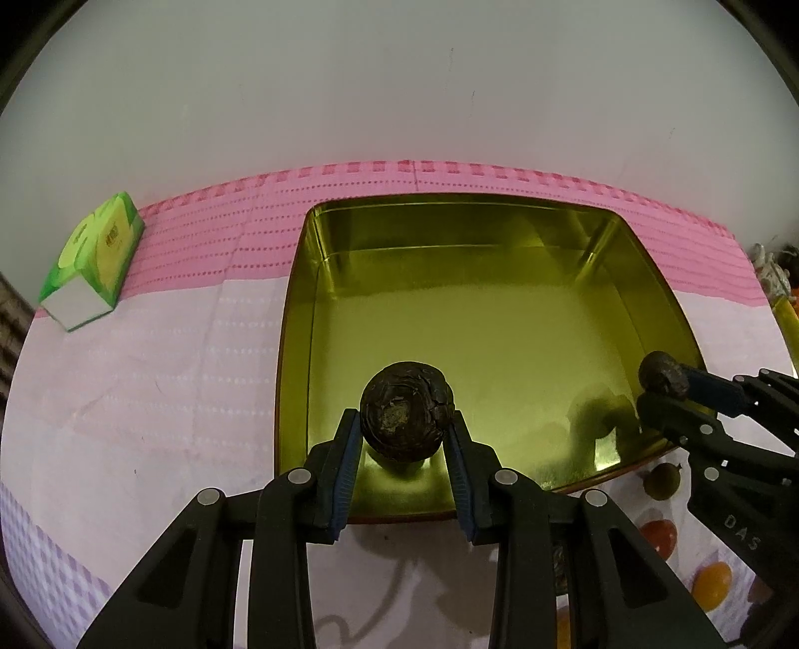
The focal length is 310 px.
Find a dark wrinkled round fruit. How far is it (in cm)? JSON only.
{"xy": [406, 402], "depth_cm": 10.9}
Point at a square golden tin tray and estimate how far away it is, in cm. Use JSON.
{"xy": [539, 305], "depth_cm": 19.9}
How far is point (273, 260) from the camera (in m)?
0.217
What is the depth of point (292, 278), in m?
0.143
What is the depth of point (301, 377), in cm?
15.1
